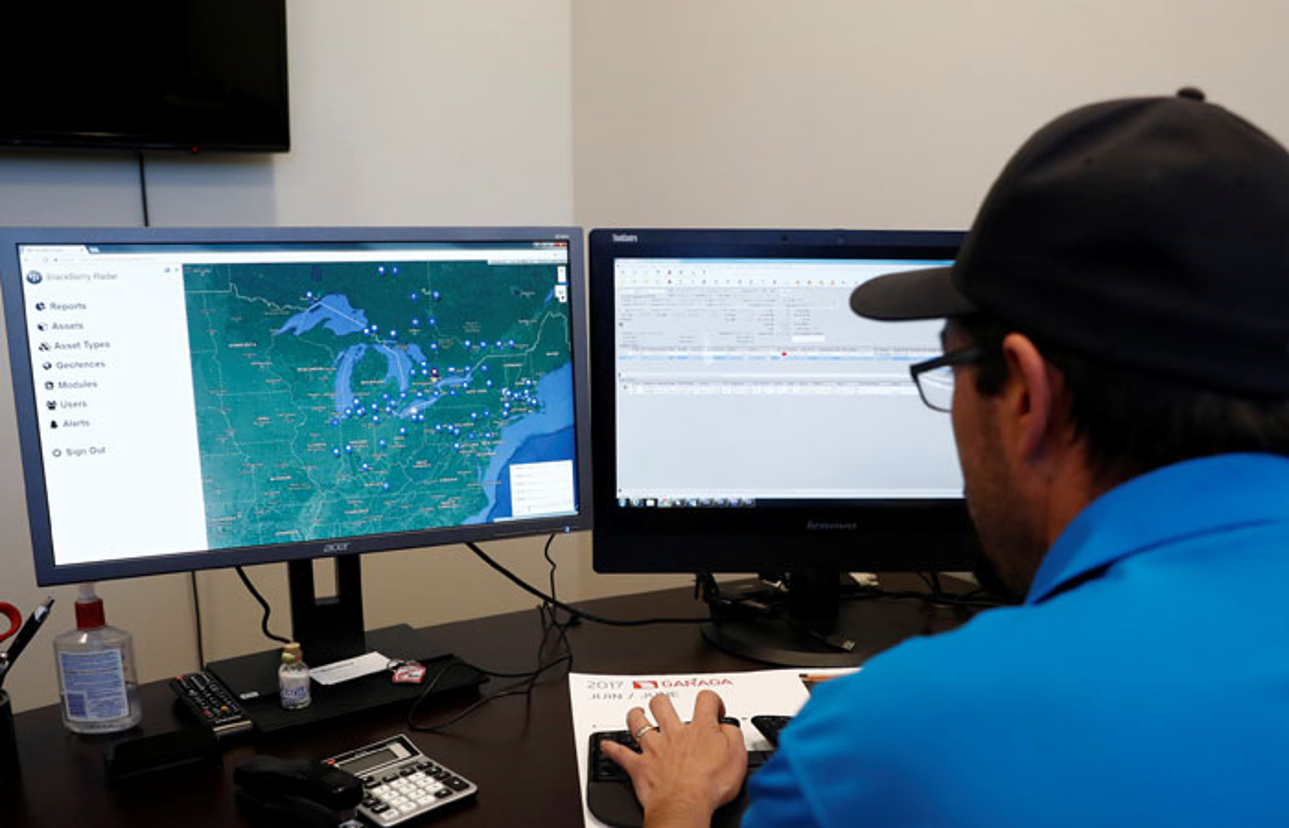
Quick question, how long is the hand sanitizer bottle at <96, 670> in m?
My estimate is 0.13 m.

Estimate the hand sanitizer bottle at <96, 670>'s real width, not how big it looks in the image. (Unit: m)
The hand sanitizer bottle at <96, 670>: about 0.06 m.

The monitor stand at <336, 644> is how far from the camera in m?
That's 1.45 m.

